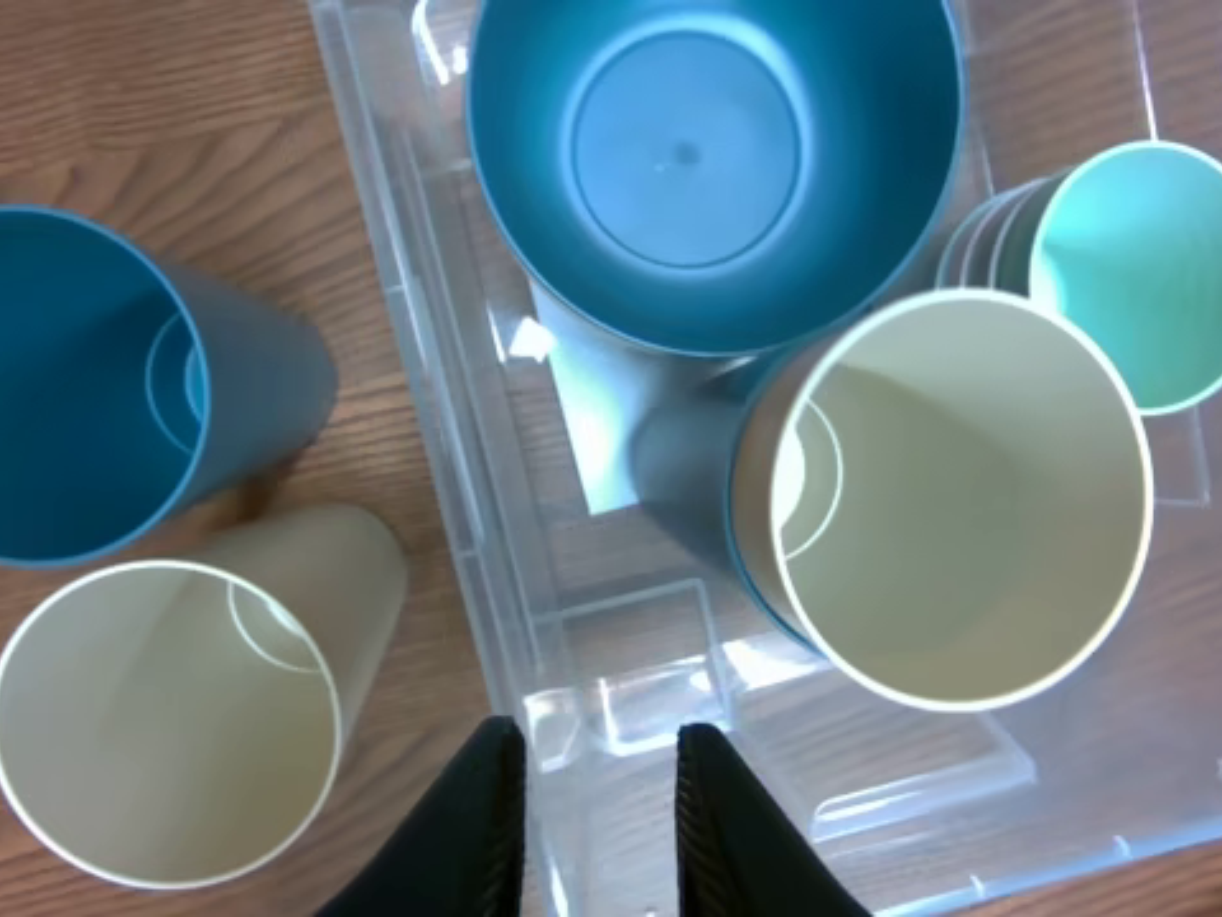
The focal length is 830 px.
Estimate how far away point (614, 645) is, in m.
0.390
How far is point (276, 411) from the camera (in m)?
0.271
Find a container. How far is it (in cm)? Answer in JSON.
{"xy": [1190, 747], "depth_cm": 30.9}
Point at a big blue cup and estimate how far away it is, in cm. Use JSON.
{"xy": [75, 385], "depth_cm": 29.5}
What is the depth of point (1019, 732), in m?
0.338
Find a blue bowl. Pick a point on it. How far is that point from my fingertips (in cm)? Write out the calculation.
Where the fingertips would meet: at (598, 754), depth ≈ 9.5 cm
Blue bowl: at (714, 141), depth ≈ 33.8 cm
Ahead = object depth - fingertip depth = 33.8 - 9.5 = 24.3 cm
Right of the fingertips ≈ 4.5 cm
Down from the fingertips ≈ -16.5 cm
Distance = sqrt(ahead^2 + right^2 + down^2) = sqrt(24.3^2 + 4.5^2 + (-16.5)^2) = 29.7 cm
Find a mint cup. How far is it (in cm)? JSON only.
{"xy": [1149, 263], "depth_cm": 26.8}
